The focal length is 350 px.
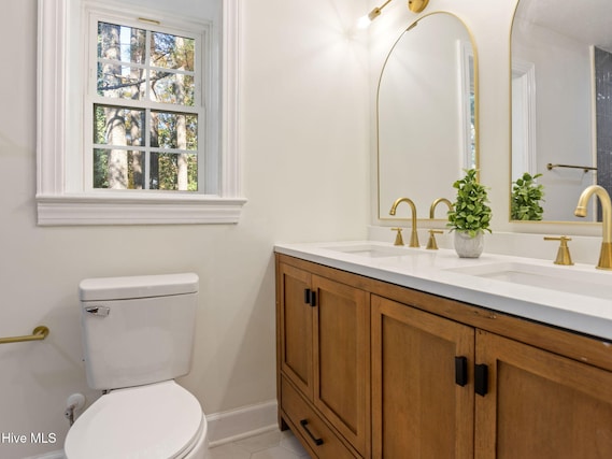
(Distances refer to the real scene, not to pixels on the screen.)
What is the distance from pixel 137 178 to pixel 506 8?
1.74 m

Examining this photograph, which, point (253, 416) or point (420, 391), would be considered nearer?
point (420, 391)

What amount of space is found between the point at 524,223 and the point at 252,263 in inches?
45.4

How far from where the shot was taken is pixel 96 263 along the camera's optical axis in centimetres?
146

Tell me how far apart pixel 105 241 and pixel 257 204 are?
0.68 meters

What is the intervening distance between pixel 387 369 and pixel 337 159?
1229 millimetres

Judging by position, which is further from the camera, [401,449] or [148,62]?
[148,62]

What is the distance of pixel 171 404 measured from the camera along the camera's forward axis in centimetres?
113

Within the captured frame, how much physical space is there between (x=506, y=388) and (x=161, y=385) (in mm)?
1126

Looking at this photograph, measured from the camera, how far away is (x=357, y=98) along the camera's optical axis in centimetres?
199

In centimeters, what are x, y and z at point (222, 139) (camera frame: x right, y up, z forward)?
(-40, 43, 165)

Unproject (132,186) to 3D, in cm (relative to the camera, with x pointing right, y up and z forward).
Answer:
(-87, 22, 176)

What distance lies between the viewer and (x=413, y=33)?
170cm

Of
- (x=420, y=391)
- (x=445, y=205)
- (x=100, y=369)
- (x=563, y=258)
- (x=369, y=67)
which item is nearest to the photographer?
(x=420, y=391)

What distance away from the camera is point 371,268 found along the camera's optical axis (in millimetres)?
1011

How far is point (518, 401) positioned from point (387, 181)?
1366 millimetres

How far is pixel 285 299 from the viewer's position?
5.40 feet

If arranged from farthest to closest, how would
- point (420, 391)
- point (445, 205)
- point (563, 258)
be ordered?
point (445, 205) > point (563, 258) > point (420, 391)

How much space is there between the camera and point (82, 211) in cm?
142

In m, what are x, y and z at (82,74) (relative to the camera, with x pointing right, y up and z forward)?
(-1.07, 0.74, 1.67)

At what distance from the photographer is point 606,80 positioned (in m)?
1.03

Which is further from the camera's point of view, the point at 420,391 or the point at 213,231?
the point at 213,231

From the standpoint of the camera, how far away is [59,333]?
1404mm
